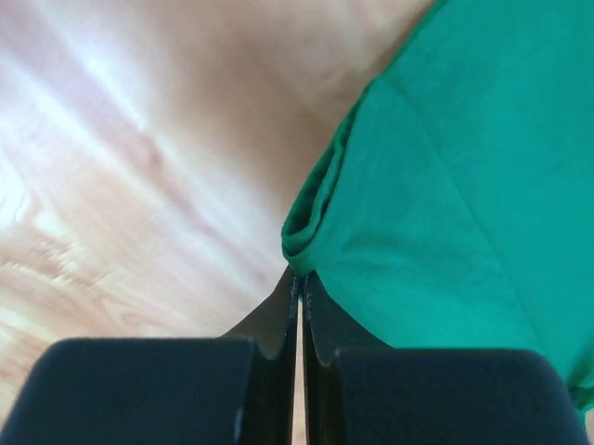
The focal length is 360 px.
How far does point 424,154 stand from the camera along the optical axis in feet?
0.86

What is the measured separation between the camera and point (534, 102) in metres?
0.26

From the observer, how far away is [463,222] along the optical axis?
0.29 metres

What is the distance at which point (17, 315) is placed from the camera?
0.727 ft

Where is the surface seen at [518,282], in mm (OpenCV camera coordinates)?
(196, 52, 327)

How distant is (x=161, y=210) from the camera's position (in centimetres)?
22.3

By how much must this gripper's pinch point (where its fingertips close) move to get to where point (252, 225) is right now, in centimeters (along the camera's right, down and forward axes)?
(-3.3, -2.0, 9.8)

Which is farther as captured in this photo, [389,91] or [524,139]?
[524,139]

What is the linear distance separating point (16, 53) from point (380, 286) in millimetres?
266

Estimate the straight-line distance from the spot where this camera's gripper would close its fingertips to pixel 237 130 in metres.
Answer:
0.11

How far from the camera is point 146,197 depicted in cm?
21.7

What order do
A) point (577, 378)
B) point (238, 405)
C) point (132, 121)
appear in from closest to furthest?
point (238, 405)
point (132, 121)
point (577, 378)

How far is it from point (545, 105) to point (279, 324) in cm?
28.2

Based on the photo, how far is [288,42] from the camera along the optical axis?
0.20m

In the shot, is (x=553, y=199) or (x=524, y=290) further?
(x=524, y=290)

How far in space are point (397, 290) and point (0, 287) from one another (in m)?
0.27

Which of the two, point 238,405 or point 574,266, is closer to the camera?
point 238,405

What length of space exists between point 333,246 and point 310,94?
10.4 cm

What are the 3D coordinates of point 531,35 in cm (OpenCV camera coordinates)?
(15.6, -13.0, 24.4)

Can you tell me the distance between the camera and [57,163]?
0.19m

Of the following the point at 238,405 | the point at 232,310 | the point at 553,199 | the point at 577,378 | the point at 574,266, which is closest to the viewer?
the point at 238,405

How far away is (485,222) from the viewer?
295mm

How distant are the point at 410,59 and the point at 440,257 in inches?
6.04

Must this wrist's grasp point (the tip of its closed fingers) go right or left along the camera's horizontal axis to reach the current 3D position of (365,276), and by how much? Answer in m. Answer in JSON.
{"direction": "right", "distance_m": 0.049}

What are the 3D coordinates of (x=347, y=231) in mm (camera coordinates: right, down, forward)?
(32, 4, 261)

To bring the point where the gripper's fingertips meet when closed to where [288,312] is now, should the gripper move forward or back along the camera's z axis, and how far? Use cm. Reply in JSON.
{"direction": "back", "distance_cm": 5.5}

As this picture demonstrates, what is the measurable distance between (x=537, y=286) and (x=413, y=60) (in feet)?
0.79
